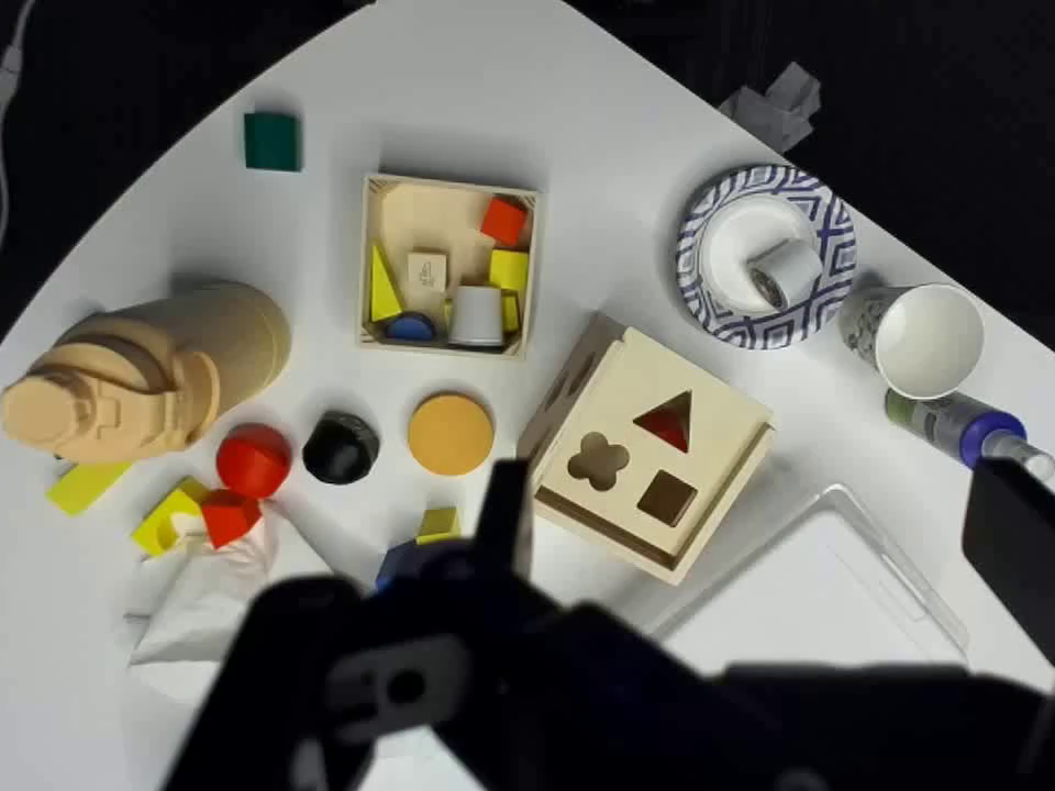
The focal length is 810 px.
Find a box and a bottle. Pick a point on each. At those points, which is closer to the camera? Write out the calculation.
Box: pixel (821, 592), depth: about 64.8 cm
Bottle: pixel (237, 342), depth: about 55.6 cm
Comparison: 55.6 < 64.8
Closer to the camera: bottle
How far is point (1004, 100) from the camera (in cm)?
149.7
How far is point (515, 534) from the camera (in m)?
0.129
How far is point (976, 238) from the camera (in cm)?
154.9
